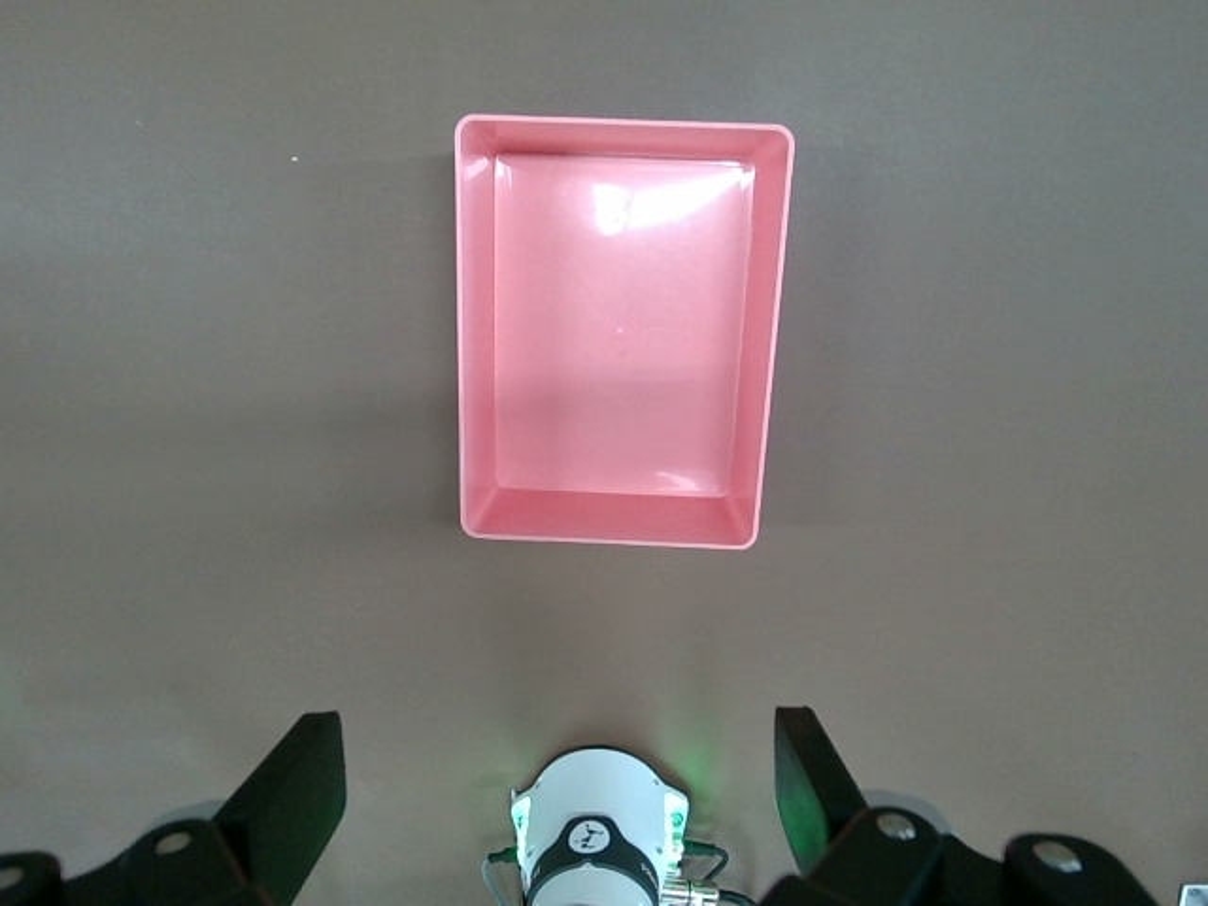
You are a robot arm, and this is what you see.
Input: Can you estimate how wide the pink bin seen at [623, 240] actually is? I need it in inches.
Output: 9.8 in
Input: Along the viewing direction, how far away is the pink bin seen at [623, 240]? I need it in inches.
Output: 24.6 in
